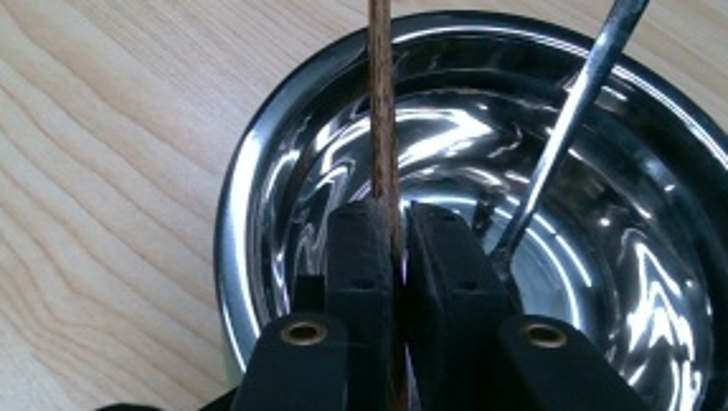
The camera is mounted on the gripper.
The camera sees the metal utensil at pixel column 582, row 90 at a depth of 15.2 centimetres.
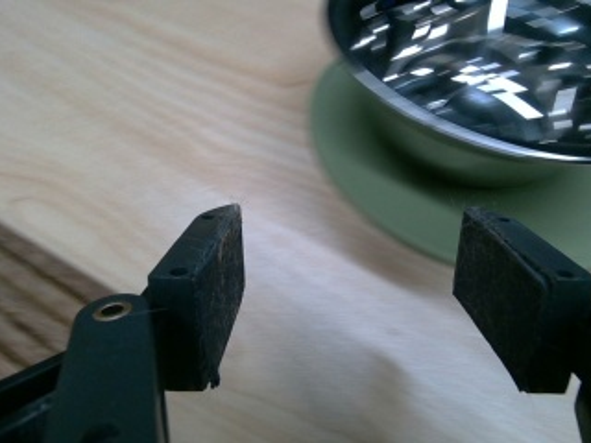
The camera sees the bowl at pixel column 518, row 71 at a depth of 18.8 centimetres.
